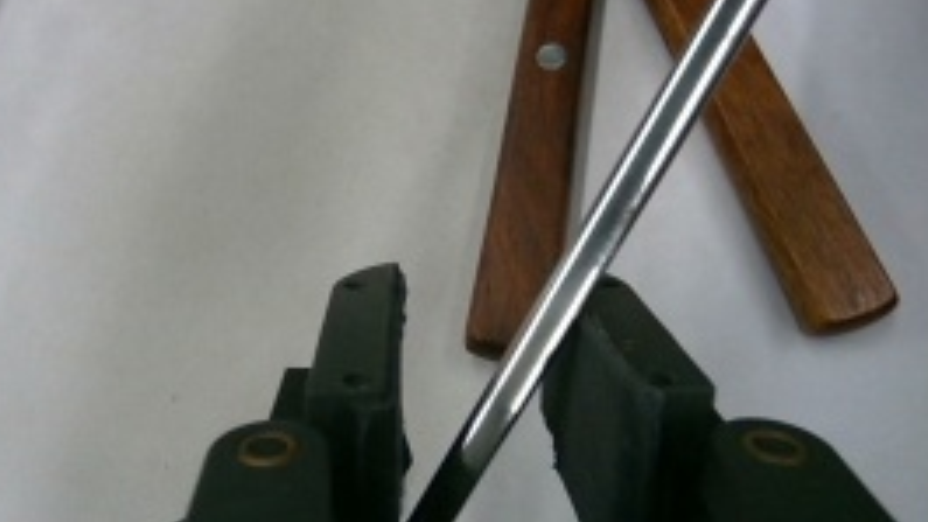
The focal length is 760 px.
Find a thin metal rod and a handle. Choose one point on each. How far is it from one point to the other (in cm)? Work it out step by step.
Thin metal rod: at (558, 303), depth ≈ 8.7 cm
Handle: at (523, 243), depth ≈ 14.3 cm
Difference across the image ≈ 1.0 cm
Depth difference = 14.3 - 8.7 = 5.6 cm
Total distance = √(difference across the image² + depth difference²) = √(1.0² + 5.6²) = 5.7 cm
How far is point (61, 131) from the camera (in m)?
0.179
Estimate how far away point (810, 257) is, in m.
0.134
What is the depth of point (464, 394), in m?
0.147
